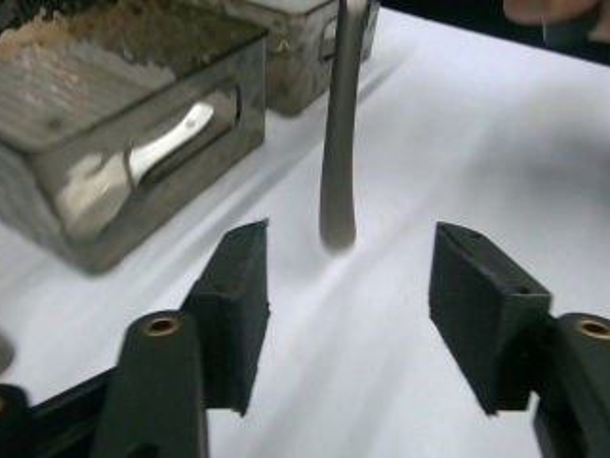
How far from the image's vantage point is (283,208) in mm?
251

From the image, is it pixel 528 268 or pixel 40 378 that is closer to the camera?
pixel 40 378

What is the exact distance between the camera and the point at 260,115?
0.272 meters

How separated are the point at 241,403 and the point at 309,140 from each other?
0.798 ft

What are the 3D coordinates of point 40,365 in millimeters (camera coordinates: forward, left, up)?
(176, 111, -57)

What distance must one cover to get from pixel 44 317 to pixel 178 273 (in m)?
0.061

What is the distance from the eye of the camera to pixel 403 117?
331mm

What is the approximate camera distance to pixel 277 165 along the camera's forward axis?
0.914 ft

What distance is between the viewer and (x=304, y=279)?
0.216 meters

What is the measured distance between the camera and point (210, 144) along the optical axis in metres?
0.239

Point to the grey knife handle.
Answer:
[340,144]

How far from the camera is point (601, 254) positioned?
24.3 centimetres

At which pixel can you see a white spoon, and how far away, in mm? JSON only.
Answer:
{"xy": [149, 151], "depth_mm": 197}

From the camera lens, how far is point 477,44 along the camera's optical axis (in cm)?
43.9

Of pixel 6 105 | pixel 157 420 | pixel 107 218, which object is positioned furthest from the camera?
pixel 6 105

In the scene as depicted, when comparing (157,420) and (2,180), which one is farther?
(2,180)

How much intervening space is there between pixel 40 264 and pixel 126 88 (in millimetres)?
176

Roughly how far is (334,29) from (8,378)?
0.292 metres

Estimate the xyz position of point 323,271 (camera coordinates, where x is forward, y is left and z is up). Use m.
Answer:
(0.220, -0.010, -0.023)
